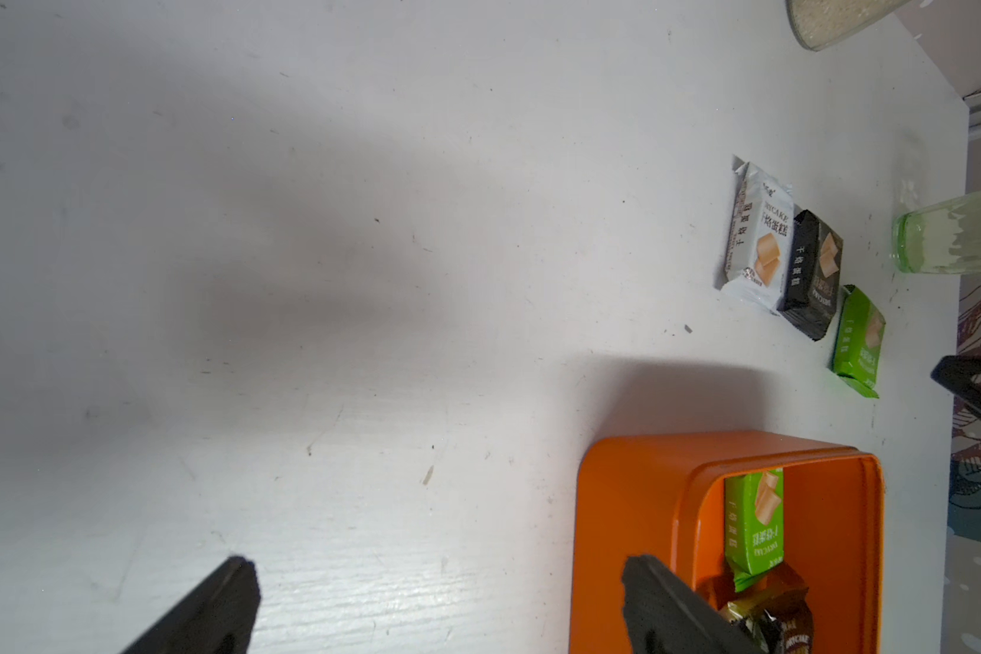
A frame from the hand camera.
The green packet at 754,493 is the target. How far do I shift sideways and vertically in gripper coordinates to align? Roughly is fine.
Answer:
Right 19 cm, then down 10 cm.
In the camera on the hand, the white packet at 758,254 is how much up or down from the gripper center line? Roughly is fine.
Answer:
Up 2 cm.
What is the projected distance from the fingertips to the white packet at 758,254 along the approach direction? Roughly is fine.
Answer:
Roughly 19 cm.
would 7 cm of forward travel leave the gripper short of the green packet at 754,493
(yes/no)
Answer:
Yes.
